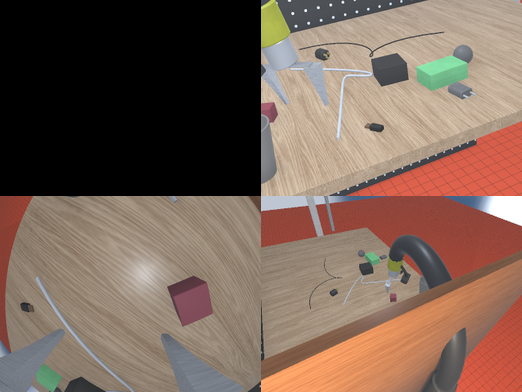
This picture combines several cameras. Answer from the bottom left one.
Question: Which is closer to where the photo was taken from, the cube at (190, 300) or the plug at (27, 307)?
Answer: the cube

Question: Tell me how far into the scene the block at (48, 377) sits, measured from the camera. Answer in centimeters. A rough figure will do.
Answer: 20 cm

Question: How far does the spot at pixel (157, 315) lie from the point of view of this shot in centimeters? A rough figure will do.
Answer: 14 cm

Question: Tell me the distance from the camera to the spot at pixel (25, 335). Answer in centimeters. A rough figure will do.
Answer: 20 cm

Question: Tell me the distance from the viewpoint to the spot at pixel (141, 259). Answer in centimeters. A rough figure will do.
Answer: 12 cm

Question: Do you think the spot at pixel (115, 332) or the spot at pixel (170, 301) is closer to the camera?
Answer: the spot at pixel (170, 301)

